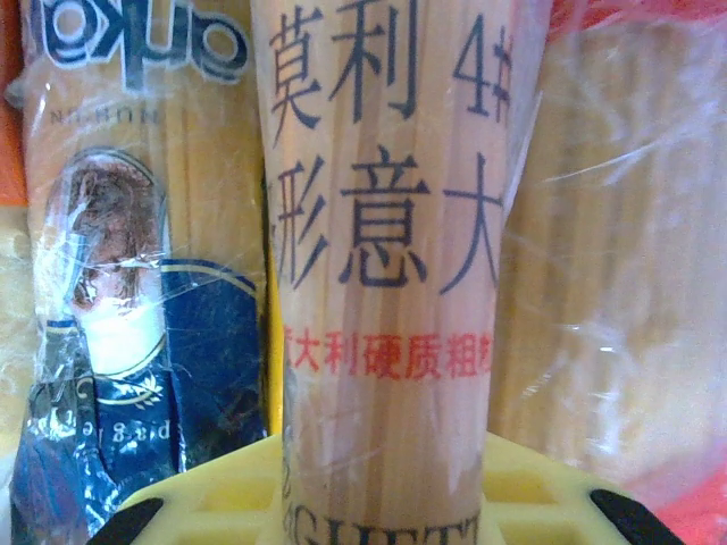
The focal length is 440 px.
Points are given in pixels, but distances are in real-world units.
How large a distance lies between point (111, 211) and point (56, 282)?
23 mm

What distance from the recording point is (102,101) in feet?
0.350

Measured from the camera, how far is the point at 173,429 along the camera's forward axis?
0.113m

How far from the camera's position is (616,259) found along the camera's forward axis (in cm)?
9.9

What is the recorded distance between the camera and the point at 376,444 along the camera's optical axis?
0.048m

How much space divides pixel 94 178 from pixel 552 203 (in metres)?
0.109

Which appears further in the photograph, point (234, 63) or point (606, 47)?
point (234, 63)

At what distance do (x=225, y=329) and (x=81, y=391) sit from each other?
0.038 metres

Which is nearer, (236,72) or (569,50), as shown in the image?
(569,50)

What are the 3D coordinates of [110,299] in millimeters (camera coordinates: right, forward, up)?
(-63, 109, -6)

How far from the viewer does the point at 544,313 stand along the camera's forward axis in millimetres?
102

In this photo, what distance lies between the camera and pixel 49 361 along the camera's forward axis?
0.370 ft

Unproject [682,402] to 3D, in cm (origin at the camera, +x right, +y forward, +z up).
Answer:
(7.6, 10.5, -3.1)

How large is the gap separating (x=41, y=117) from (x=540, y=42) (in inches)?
4.73

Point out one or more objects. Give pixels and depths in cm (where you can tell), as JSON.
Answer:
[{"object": "clear-wrapped spaghetti pack", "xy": [386, 227]}, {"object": "dark blue pack", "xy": [124, 341], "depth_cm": 10.9}]

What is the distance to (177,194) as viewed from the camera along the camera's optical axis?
11.1 cm

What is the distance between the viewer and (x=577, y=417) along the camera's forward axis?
0.344 feet
